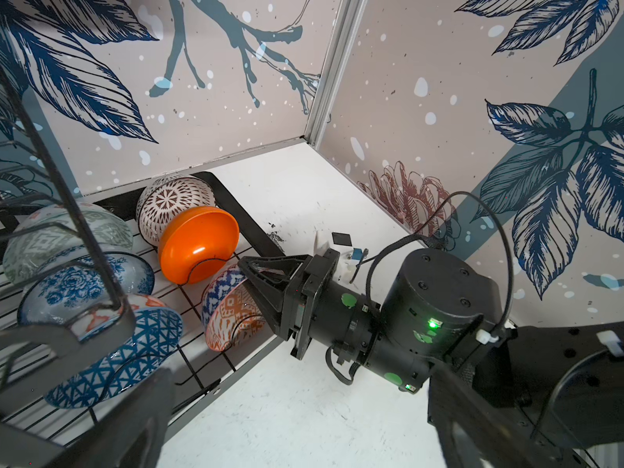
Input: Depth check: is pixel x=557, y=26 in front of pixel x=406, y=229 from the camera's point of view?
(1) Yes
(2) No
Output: 1
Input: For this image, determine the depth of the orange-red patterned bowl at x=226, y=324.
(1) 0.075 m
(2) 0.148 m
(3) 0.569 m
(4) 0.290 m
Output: 4
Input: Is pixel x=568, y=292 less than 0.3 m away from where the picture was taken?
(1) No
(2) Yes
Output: 1
